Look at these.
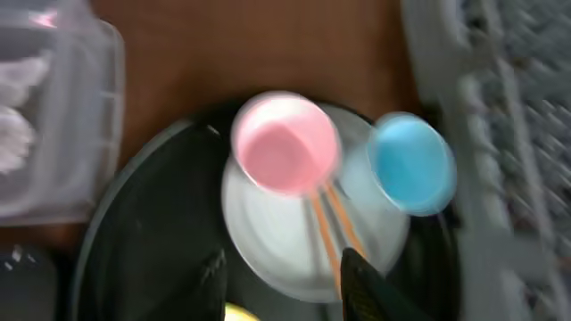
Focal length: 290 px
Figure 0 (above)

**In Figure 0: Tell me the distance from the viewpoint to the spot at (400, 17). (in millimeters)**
Approximately 379 millimetres.

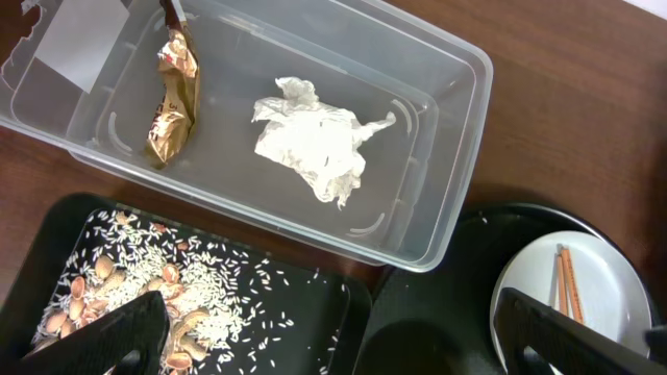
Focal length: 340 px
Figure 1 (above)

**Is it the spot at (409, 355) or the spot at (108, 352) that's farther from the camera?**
The spot at (409, 355).

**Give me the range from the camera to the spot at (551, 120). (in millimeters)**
Approximately 406 millimetres.

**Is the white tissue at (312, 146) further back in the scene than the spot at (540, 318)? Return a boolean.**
True

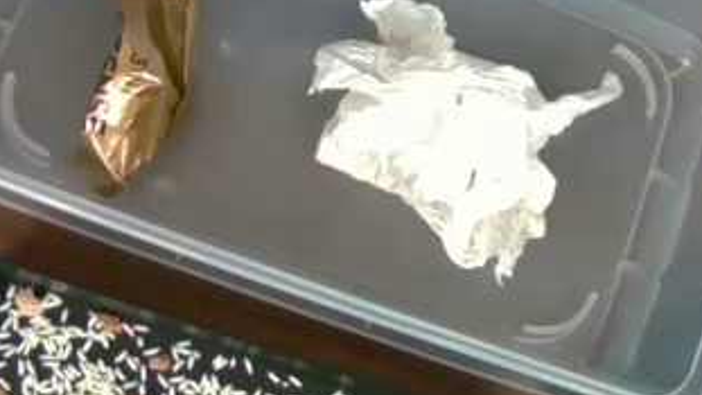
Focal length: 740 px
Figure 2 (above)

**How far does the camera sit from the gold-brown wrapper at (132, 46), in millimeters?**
Approximately 317 millimetres.

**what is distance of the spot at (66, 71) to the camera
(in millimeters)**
Approximately 349 millimetres.

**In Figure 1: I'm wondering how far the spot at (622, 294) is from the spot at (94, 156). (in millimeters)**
Approximately 525 millimetres.

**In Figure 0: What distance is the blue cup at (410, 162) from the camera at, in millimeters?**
Approximately 248 millimetres.

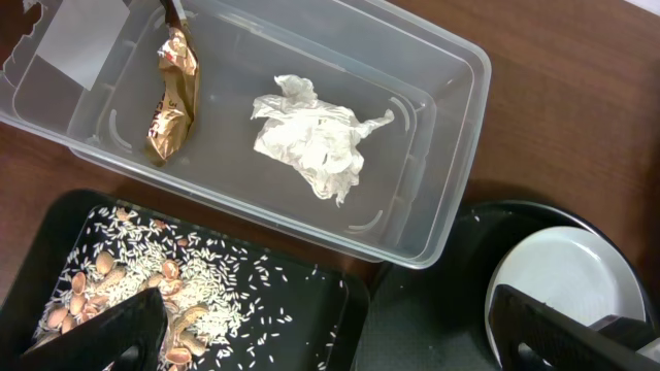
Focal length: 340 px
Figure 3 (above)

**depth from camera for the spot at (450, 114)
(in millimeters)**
Approximately 312 millimetres.

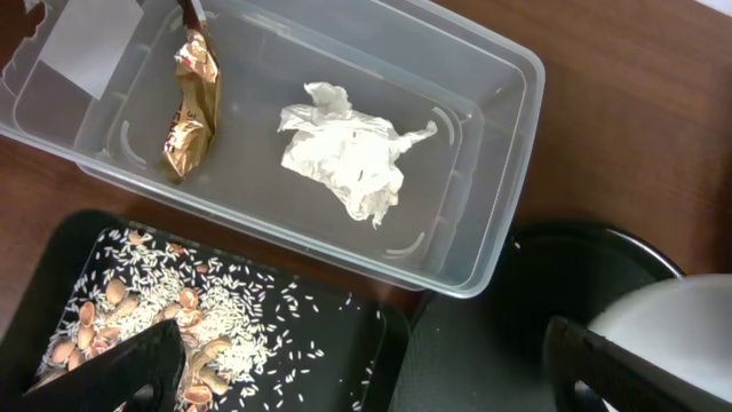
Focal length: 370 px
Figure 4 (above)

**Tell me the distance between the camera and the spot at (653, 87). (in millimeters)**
Approximately 422 millimetres.

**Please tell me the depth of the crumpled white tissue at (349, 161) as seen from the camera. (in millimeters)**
Approximately 297 millimetres.

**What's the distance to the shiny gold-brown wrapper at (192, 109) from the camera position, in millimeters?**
Approximately 292 millimetres.

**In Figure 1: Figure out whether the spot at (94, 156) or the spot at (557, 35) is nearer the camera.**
The spot at (94, 156).

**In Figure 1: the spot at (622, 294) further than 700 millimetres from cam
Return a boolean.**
False

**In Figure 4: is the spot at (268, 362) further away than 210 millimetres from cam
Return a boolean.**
True

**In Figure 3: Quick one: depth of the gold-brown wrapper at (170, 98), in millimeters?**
Approximately 292 millimetres.

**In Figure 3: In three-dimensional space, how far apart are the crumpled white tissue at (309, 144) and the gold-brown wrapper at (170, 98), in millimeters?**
Approximately 128 millimetres.

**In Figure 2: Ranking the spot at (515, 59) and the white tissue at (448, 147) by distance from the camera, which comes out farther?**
The spot at (515, 59).

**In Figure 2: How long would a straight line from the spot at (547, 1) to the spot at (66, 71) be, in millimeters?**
Approximately 221 millimetres.

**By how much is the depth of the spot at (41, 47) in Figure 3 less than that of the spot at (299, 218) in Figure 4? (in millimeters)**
98 millimetres.

